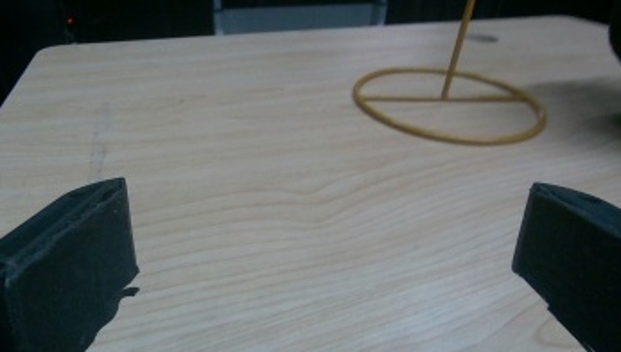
What distance separates the spot at pixel (x=189, y=228) from the camera?
[1] 12.0 cm
[2] 51.0 cm
[3] 19.4 cm
[4] 31.5 cm
3
What distance is the spot at pixel (x=182, y=115) from the camera at?
[1] 58.4 cm
[2] 30.3 cm
[3] 15.7 cm
[4] 8.2 cm
2
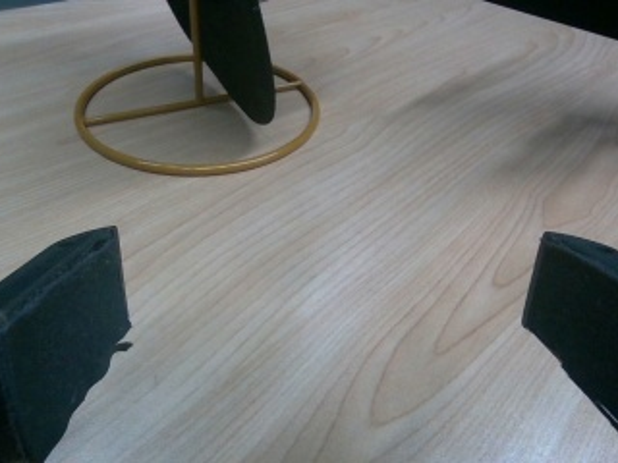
What distance separates the spot at pixel (x=205, y=66) from the camera?
[1] 32.0 cm
[2] 14.1 cm
[3] 21.2 cm
[4] 9.3 cm
1
What distance is the spot at pixel (x=35, y=388) from the camera at?
[1] 10.2 cm
[2] 16.7 cm
[3] 6.2 cm
[4] 3.7 cm
3
